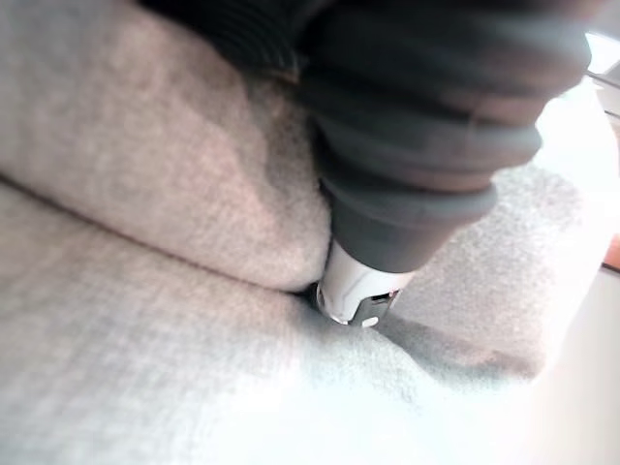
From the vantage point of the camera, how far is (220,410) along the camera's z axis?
2.46 inches

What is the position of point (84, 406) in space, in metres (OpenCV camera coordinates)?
(-0.040, 0.028, 0.050)

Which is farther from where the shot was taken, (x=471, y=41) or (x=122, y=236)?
(x=122, y=236)

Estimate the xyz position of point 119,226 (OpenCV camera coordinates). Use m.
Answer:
(-0.046, -0.003, 0.068)

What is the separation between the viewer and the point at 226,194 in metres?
0.067

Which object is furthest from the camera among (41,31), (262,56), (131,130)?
(262,56)

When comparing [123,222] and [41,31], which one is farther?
[123,222]

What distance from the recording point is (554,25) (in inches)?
1.78

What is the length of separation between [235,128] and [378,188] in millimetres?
34

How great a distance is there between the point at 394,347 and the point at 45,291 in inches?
3.61

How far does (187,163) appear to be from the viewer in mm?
64

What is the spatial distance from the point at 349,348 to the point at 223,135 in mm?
67

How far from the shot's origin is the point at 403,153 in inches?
2.19

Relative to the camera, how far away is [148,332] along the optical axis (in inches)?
2.45

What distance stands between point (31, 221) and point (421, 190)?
0.082 metres

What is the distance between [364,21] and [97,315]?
0.075 metres

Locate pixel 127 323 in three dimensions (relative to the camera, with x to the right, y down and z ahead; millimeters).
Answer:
(-40, 17, 61)

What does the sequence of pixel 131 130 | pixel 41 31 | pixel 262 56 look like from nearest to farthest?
pixel 41 31 < pixel 131 130 < pixel 262 56

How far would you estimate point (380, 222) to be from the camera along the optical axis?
0.221 ft

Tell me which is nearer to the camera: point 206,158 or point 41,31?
point 41,31

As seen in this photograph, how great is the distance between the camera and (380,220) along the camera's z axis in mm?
67

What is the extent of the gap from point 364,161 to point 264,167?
2.4 cm

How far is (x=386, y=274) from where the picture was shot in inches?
2.74
